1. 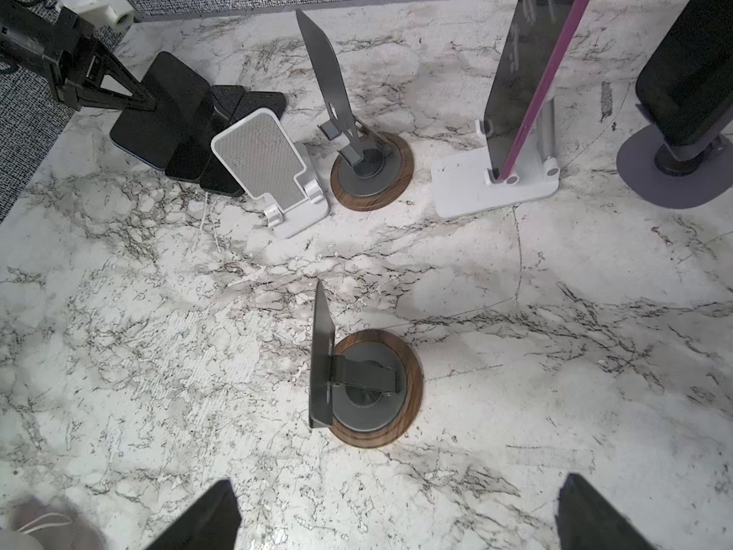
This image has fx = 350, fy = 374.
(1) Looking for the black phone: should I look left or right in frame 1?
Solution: right
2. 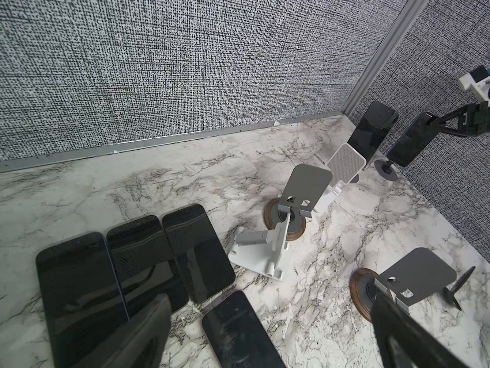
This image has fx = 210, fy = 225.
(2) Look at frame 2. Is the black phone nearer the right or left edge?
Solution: left
